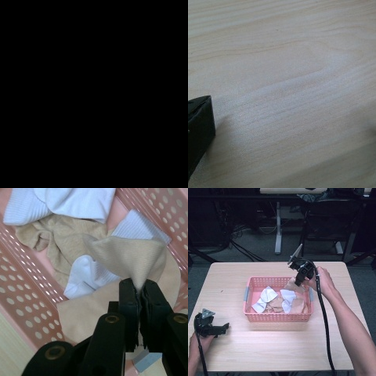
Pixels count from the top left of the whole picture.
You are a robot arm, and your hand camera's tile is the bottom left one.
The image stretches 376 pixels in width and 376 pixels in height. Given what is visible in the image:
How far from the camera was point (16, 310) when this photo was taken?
187 millimetres

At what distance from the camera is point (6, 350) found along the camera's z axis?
26.6cm

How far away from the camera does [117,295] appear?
19.5 cm

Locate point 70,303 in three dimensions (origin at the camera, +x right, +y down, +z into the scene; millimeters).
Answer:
(-27, 26, 213)

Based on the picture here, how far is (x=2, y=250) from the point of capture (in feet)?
0.815

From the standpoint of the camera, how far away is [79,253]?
0.733 ft

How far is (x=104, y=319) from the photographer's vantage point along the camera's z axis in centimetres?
7.4

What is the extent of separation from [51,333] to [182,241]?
0.640 ft

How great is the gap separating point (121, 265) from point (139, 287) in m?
0.028

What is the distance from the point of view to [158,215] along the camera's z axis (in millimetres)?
213

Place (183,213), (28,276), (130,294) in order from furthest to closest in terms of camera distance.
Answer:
(28,276)
(183,213)
(130,294)

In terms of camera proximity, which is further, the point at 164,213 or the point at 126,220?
the point at 126,220

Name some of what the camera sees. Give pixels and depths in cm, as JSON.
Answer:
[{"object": "beige sock", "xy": [132, 256], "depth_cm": 11.1}]

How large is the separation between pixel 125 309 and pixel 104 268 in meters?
0.140

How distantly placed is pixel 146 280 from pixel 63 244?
14.3 centimetres

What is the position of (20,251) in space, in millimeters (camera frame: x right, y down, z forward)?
(-100, -42, 256)

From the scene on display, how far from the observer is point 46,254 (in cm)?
23.6

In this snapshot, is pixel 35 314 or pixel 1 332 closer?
pixel 35 314
